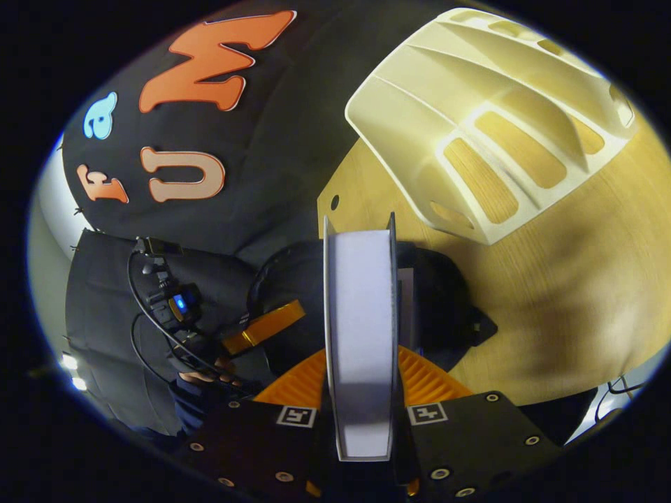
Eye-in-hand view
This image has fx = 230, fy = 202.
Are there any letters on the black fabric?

Yes, there are several colourful letters on the black fabric.

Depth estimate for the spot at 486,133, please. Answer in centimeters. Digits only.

22.3

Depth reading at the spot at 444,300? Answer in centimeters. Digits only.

25.5

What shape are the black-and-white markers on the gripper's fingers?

Roughly square.

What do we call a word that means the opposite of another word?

A word that means the opposite of another is called an antonym.

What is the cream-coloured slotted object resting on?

It is resting on a light wooden surface.

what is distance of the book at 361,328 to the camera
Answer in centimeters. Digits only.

10.8

